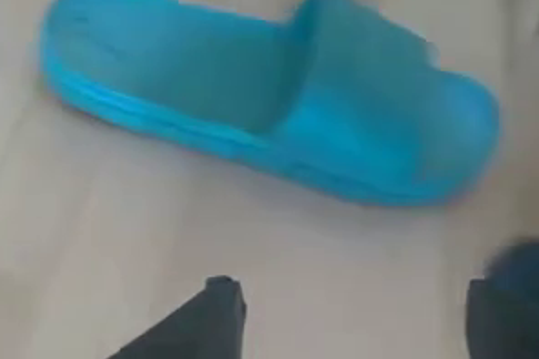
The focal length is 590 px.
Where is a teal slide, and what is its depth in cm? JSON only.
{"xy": [314, 97], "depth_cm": 28.5}
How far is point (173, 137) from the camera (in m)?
0.31
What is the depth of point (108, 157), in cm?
31.0
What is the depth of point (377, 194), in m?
0.32
